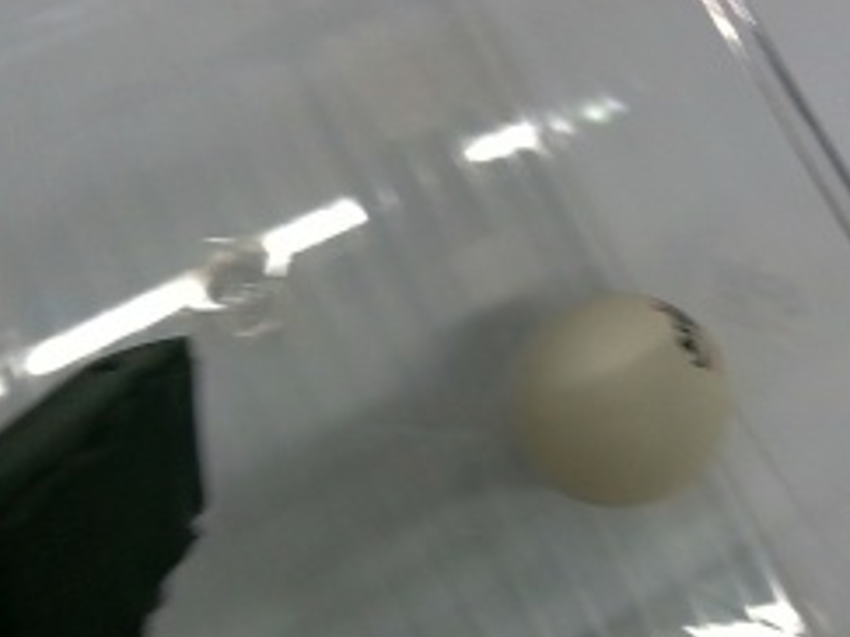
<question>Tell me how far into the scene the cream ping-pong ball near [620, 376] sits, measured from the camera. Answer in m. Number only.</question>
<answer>0.140</answer>
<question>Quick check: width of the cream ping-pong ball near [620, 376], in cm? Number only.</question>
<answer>4.1</answer>
